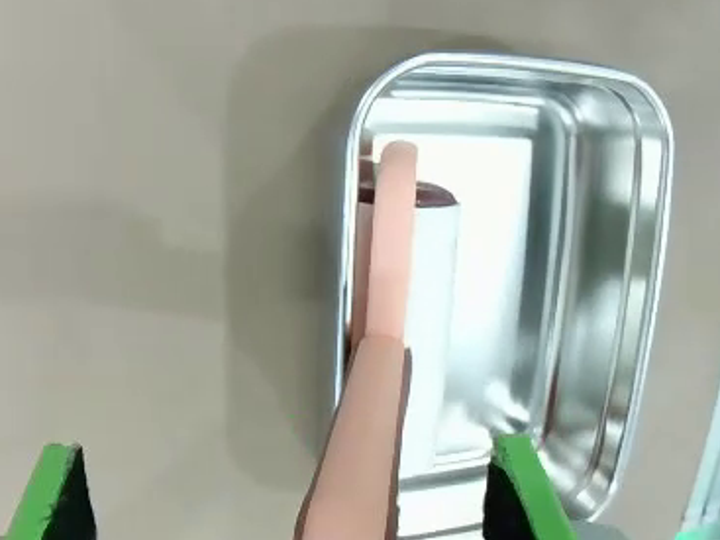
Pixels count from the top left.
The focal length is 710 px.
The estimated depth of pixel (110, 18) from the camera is 22.3 centimeters.
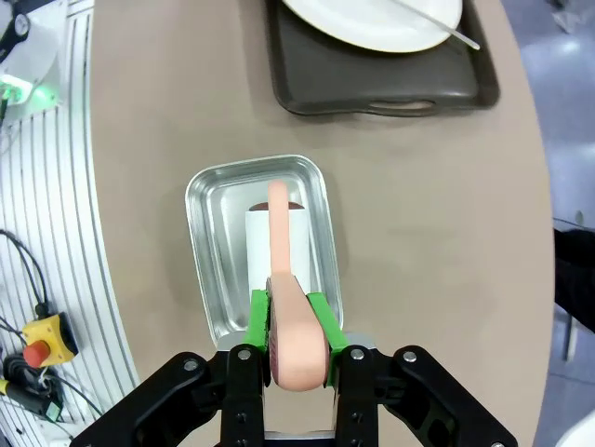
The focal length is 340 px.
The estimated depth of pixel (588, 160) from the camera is 128.8 centimeters.
